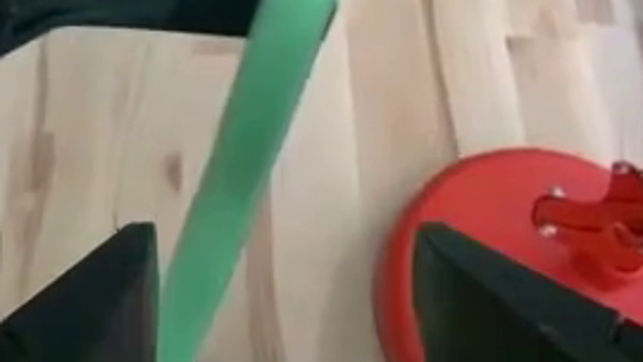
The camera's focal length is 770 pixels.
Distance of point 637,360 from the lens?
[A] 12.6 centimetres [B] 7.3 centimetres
[B]
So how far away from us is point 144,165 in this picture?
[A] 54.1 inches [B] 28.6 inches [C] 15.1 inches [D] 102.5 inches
[C]
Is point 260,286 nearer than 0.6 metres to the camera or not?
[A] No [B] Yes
[B]
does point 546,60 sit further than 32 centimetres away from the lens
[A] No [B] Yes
[B]
